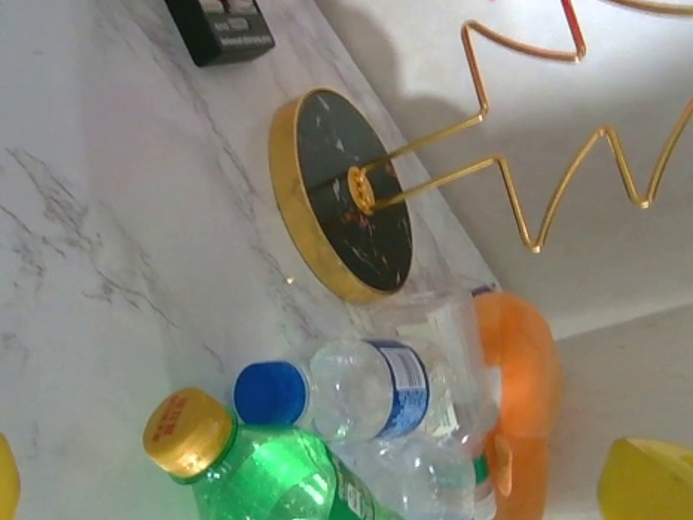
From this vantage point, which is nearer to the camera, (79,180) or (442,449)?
(79,180)

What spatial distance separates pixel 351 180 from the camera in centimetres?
40.8

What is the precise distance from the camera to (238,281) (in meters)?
0.303

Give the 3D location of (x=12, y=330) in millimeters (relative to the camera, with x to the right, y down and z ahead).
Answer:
(-116, 24, 191)

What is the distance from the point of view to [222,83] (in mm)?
344

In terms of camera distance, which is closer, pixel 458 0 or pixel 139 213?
pixel 139 213

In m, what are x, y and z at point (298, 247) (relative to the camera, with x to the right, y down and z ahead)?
(-0.030, -0.008, 0.359)

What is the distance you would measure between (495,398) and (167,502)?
27.1cm

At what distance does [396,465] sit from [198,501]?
14.2 centimetres

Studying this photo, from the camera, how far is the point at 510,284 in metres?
0.744

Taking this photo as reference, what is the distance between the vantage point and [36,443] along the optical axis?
187 mm

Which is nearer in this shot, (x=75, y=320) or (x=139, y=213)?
(x=75, y=320)

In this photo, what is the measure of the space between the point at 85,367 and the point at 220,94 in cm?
18.9

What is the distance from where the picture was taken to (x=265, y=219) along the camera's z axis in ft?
1.119

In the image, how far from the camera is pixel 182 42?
0.321 m

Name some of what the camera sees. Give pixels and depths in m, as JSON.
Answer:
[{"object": "rack", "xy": [345, 196], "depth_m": 0.392}]

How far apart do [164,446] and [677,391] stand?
0.434m

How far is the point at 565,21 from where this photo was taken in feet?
1.625
